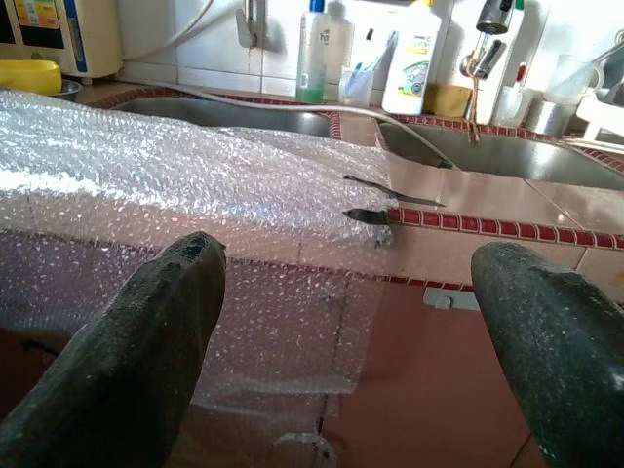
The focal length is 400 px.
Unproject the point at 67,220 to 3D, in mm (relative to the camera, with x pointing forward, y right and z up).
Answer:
(398, -248, 7)

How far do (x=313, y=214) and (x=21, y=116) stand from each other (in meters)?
0.37

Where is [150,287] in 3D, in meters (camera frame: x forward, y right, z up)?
(0.069, -0.029, -0.011)

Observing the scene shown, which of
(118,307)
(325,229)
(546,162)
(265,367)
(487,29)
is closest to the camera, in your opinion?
(118,307)

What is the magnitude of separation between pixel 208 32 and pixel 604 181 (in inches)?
32.51

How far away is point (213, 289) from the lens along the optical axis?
9.0cm

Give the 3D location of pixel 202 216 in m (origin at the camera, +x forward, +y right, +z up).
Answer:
(0.377, -0.104, 0.011)

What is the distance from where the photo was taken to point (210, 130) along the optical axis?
49.2 cm

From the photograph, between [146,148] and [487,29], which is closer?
[146,148]

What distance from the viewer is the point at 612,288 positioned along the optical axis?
0.41 metres

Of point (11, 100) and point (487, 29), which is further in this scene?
point (487, 29)

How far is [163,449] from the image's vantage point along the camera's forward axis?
0.07 m

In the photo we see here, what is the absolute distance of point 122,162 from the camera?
1.296ft

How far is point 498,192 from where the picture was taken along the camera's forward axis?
1.572 feet

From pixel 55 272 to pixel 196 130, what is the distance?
0.774 feet

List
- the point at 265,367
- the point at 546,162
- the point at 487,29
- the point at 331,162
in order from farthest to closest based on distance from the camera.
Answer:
the point at 546,162
the point at 487,29
the point at 265,367
the point at 331,162

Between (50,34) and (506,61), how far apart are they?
86.3 cm

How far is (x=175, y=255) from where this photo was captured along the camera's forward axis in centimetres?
8.1

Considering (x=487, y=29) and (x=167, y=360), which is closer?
(x=167, y=360)

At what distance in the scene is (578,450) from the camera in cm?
6.3

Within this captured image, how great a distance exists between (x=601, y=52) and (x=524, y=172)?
0.29m

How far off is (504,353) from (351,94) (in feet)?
2.62

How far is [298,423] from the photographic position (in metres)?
0.64
